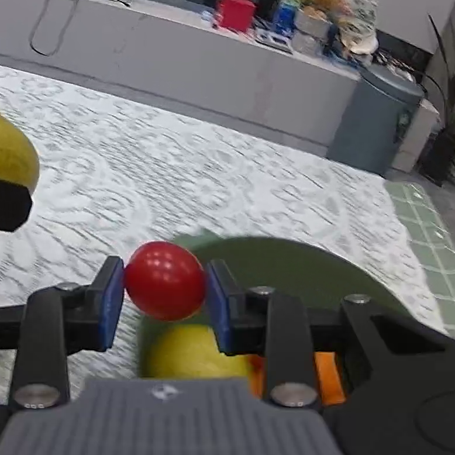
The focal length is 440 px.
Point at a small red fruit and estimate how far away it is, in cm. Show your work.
Location: (165, 279)
Endpoints: (156, 319), (175, 244)
Size in the image = √((175 - 156)² + (319 - 244)²) = 77 px
Real size ≈ 2.5 cm
Depth = focal length × real size / size in the image = 440 × 2.5 / 77 = 14.3 cm
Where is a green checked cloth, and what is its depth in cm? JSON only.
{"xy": [448, 257], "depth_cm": 47.3}
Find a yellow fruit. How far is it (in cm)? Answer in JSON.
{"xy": [193, 350], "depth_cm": 22.5}
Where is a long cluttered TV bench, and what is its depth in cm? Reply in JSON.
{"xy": [114, 29], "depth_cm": 156.0}
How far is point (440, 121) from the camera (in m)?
1.68
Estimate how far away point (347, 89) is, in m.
1.54
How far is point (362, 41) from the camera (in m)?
1.61
